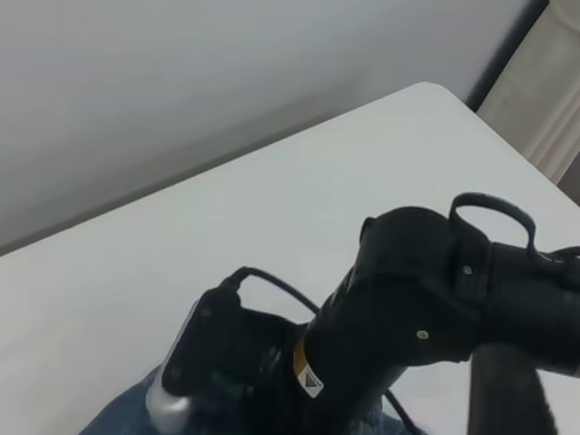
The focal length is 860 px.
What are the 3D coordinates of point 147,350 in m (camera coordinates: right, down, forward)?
(-0.110, 0.103, 0.682)

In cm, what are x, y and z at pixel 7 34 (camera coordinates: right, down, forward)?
(-20.2, -13.2, 64.6)

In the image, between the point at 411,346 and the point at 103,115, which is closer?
the point at 411,346

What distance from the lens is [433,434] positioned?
0.69m

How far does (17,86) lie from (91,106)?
90 mm

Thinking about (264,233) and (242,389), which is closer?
(242,389)

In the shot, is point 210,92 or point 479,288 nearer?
point 479,288

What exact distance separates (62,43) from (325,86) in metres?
0.46

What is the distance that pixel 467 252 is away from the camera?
41.4 cm

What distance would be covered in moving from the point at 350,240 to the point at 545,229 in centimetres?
23.7

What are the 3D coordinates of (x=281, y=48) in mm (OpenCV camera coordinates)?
(-9, -183, 937)

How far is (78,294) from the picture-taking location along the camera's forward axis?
70.0cm

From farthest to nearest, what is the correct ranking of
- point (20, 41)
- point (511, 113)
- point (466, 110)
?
1. point (511, 113)
2. point (466, 110)
3. point (20, 41)

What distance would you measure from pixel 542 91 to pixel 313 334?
1255mm

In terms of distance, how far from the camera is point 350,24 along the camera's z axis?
40.06 inches

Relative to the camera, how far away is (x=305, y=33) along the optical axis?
0.95 meters

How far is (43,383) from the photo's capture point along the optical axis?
640 millimetres

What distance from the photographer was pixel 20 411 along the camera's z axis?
622 mm

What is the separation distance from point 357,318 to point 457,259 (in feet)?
0.19

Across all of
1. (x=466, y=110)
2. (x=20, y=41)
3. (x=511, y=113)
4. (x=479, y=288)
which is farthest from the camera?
(x=511, y=113)

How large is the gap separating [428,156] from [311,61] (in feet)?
0.60

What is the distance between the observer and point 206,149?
97.8 cm

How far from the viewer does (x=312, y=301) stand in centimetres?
75.9
